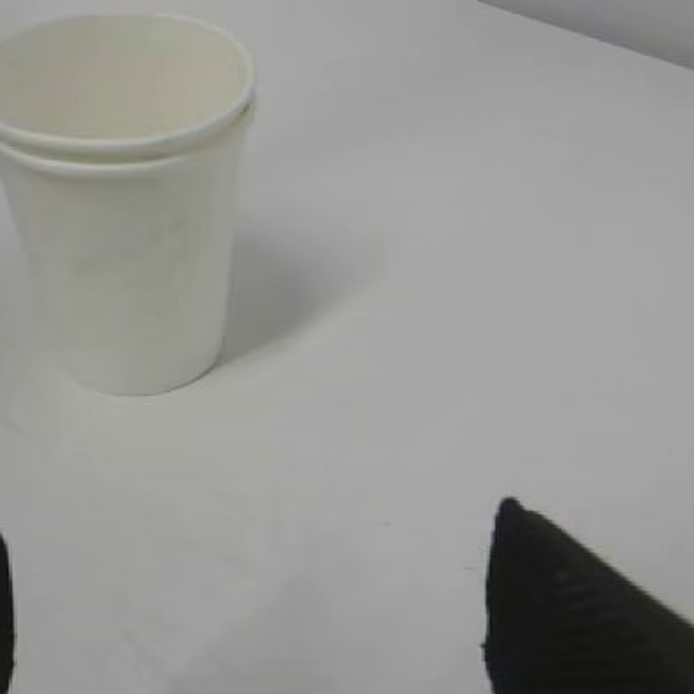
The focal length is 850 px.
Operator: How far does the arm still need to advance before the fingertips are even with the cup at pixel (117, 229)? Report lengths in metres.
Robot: Estimated 0.103 metres.
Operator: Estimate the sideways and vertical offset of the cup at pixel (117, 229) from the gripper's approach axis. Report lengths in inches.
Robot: Go 1.2 inches to the left and 0.9 inches up.
